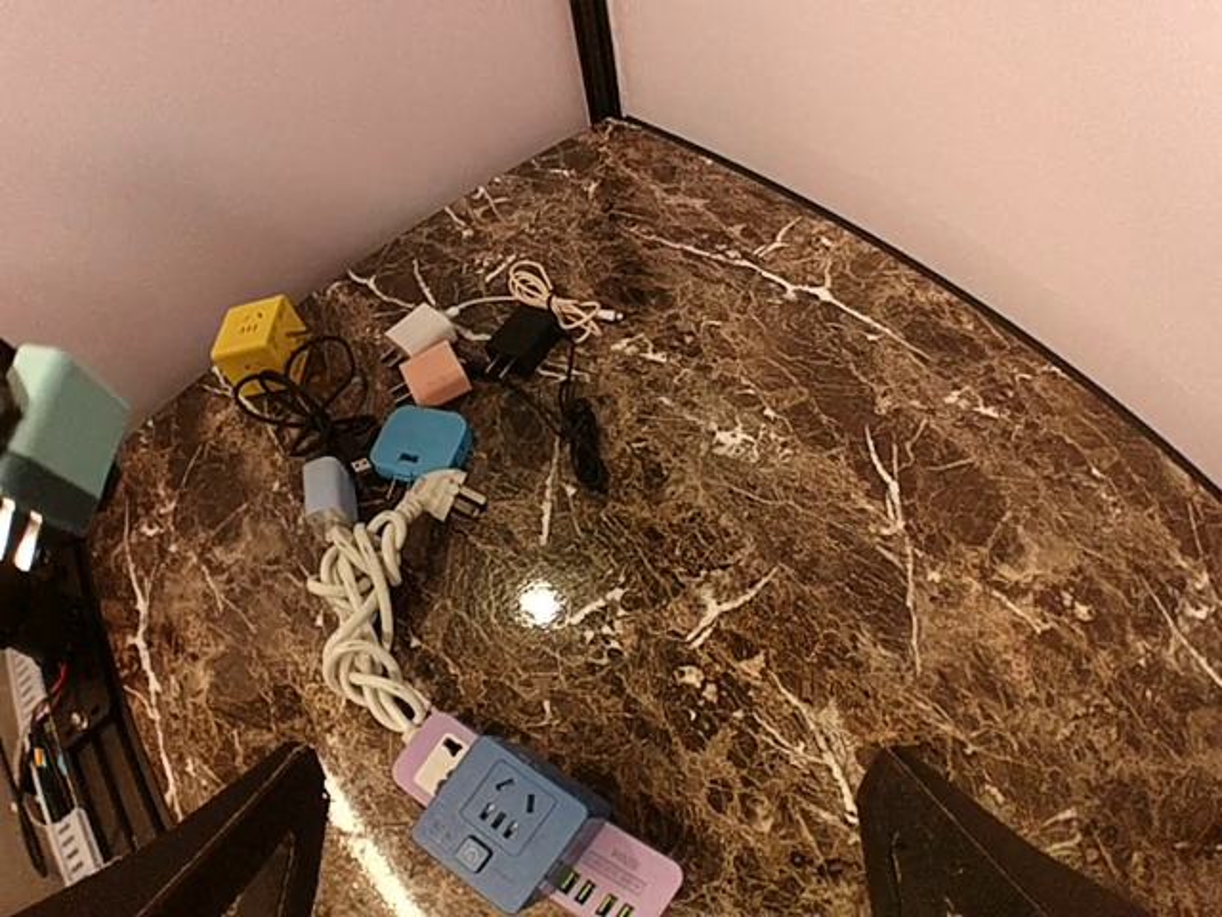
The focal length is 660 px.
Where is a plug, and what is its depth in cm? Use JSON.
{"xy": [527, 335], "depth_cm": 47.2}
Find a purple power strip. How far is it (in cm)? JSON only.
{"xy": [631, 870], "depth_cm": 27.2}
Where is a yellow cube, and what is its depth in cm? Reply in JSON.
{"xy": [260, 333], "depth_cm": 47.3}
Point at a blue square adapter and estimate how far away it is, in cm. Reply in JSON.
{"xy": [422, 440], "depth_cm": 44.4}
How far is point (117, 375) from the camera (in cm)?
51.7
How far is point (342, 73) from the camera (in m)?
0.51
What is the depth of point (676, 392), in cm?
45.7
